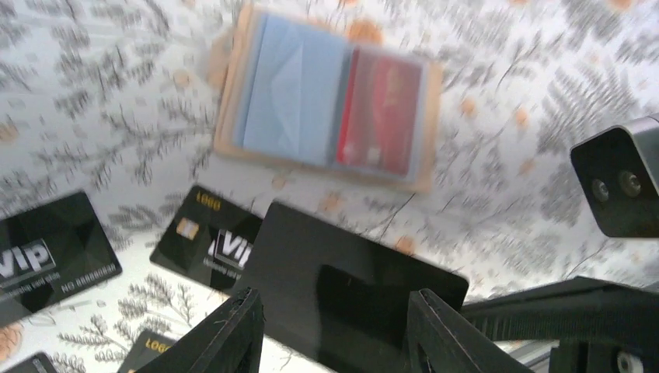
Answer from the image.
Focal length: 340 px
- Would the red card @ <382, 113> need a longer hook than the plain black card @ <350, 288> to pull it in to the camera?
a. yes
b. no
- a.
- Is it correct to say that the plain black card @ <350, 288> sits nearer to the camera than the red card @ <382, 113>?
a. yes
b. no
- a.
